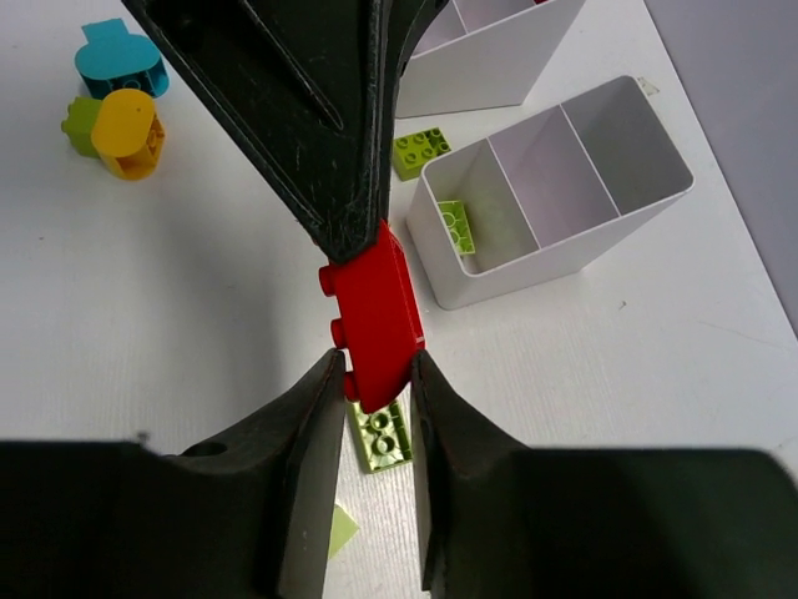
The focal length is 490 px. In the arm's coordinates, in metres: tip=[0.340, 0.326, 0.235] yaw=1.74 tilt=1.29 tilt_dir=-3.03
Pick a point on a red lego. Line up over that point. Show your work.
Red lego: at (380, 331)
Going straight down, the gripper lands at: (378, 361)
Offset right in the picture ≈ -0.002 m
Offset up in the picture ≈ 0.003 m
Picture right, in the arm's axes = (cos(yaw), sin(yaw)) = (cos(1.74), sin(1.74)) = (-0.168, 0.986)
Picture up, in the arm's axes = (-sin(yaw), cos(yaw)) = (-0.986, -0.168)
Move = offset right × picture right + offset up × picture up = -0.002 × (-0.168, 0.986) + 0.003 × (-0.986, -0.168) = (-0.003, -0.002) m
Target = tip + move = (0.340, 0.326) + (-0.003, -0.002) = (0.337, 0.324) m
Length of the move = √((-0.003)² + (-0.002)²) = 0.004 m
Lined up to begin with (within 0.02 m)? 0.004 < 0.02, so yes
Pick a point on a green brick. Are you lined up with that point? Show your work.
Green brick: at (453, 211)
Going straight down, the gripper lands at: (378, 361)
Offset right in the picture ≈ 0.090 m
Offset up in the picture ≈ 0.189 m
Picture right, in the arm's axes = (cos(yaw), sin(yaw)) = (cos(1.74), sin(1.74)) = (-0.168, 0.986)
Picture up, in the arm's axes = (-sin(yaw), cos(yaw)) = (-0.986, -0.168)
Move = offset right × picture right + offset up × picture up = 0.090 × (-0.168, 0.986) + 0.189 × (-0.986, -0.168) = (-0.201, 0.057) m
Target = tip + move = (0.340, 0.326) + (-0.201, 0.057) = (0.139, 0.383) m
Length of the move = √((-0.201)² + 0.057²) = 0.209 m
Lined up (within 0.02 m)? 0.209 ≥ 0.02, so no
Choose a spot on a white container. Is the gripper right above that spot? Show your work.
White container: at (557, 186)
Going straight down, the gripper lands at: (378, 361)
Offset right in the picture ≈ 0.151 m
Offset up in the picture ≈ 0.180 m
Picture right, in the arm's axes = (cos(yaw), sin(yaw)) = (cos(1.74), sin(1.74)) = (-0.168, 0.986)
Picture up, in the arm's axes = (-sin(yaw), cos(yaw)) = (-0.986, -0.168)
Move = offset right × picture right + offset up × picture up = 0.151 × (-0.168, 0.986) + 0.180 × (-0.986, -0.168) = (-0.203, 0.119) m
Target = tip + move = (0.340, 0.326) + (-0.203, 0.119) = (0.137, 0.445) m
Length of the move = √((-0.203)² + 0.119²) = 0.235 m
Lined up (within 0.02 m)? 0.235 ≥ 0.02, so no
